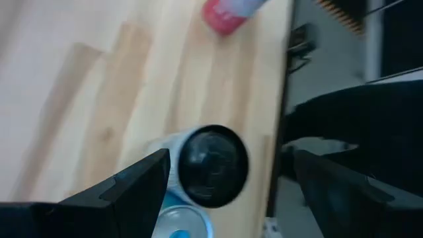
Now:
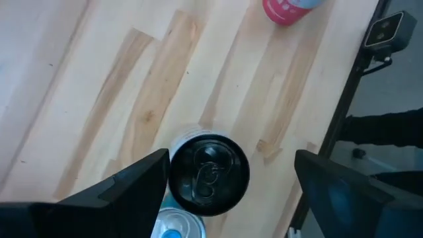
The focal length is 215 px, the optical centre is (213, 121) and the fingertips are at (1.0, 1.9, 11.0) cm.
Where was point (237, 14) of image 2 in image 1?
[182, 26]
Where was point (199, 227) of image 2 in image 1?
[204, 222]
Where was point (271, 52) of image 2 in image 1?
[217, 60]
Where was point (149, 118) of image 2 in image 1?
[108, 136]
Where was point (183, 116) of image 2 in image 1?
[145, 130]
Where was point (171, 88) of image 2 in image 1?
[128, 101]
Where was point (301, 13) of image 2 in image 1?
[240, 22]
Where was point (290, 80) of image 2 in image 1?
[238, 84]
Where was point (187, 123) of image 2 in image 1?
[151, 136]
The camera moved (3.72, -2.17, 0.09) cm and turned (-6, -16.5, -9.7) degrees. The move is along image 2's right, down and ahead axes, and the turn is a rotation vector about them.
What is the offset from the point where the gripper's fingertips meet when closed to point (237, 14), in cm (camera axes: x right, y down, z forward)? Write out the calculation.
Match in image 1: (182, 26)
Lens distortion: small
Corrected for the turn = (182, 26) rotated by (6, 16.5, 9.7) degrees = (264, -2)
Shift in x = 264 − 237 = 27 px
Pixels from centre = 264 − 213 = 51 px
Depth = (focal length × move right − pixels from centre × move ahead) ÷ shift = (215 × 3.72 − 51 × 0.09) ÷ 27 = (799.8 − 4.59) ÷ 27 = 795.21 ÷ 27 = 29.5 cm
Right of the camera ≈ 3.4 cm
Down from the camera ≈ -14.9 cm
Offset = (right, down, depth) − fingertips = (3.4, -14.9, 29.5) − (1.0, 1.9, 11.0) = (2.4, -16.8, 18.5) cm
Is that point where the fingertips would close? no
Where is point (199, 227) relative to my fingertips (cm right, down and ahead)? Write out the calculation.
Match in image 1: (204, 222)
Lens distortion: small
Corrected for the turn = (204, 222) rotated by (6, 16.5, 9.7) degrees = (251, 200)
Shift in x = 251 − 199 = 52 px
Pixels from centre = 251 − 213 = 38 px
Depth = (focal length × move right − pixels from centre × move ahead) ÷ shift = (215 × 3.72 − 38 × 0.09) ÷ 52 = (799.8 − 3.42) ÷ 52 = 796.38 ÷ 52 = 15.3 cm
Right of the camera = (x − centre x) × depth ÷ focal length = (199 − 213) × 15.3 ÷ 215 = -1.0 cm
Down from the camera = (y − centre y) × depth ÷ focal length = (227 − 121) × 15.3 ÷ 215 = 7.5 cm
Offset = (right, down, depth) − fingertips = (-1.0, 7.5, 15.3) − (1.0, 1.9, 11.0) = (-2.0, 5.6, 4.3) cm
Is that point where the fingertips would close? no
